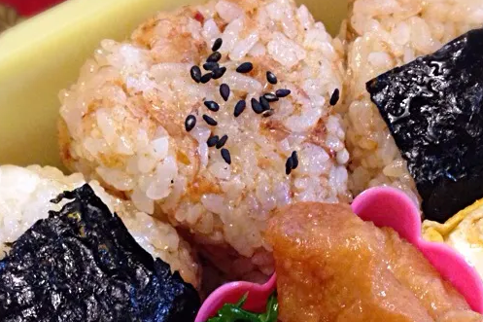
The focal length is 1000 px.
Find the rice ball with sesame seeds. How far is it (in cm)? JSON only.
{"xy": [214, 120], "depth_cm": 19.7}
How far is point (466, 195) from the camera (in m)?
0.20
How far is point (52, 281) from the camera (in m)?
0.18
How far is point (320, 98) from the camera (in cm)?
20.3
